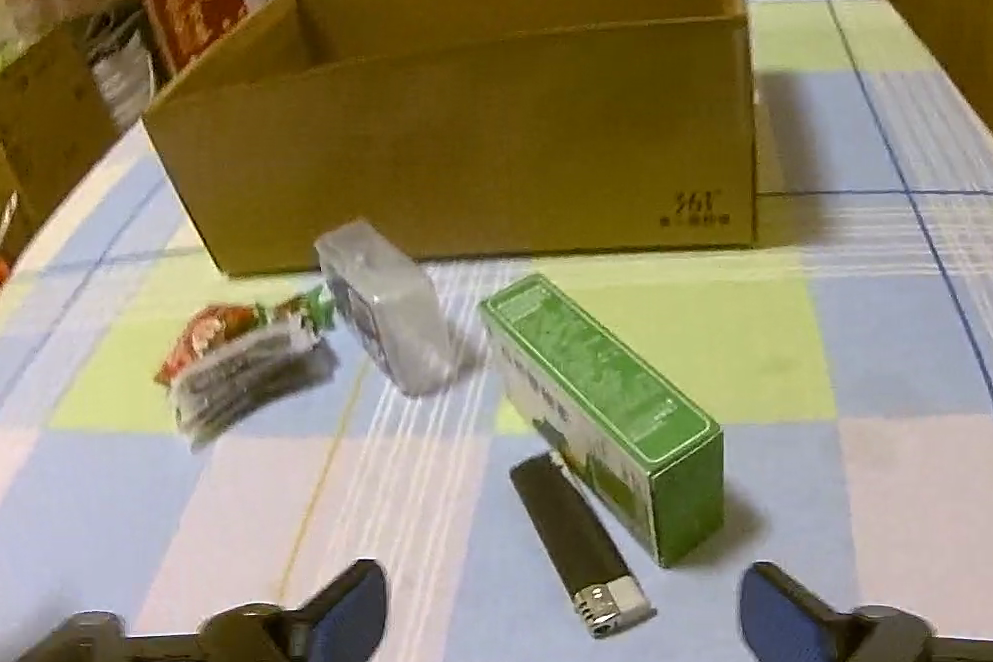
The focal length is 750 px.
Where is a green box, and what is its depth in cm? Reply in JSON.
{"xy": [605, 416], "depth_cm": 25.1}
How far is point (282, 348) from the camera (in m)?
0.362
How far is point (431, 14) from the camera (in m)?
0.514
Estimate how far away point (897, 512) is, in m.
0.269
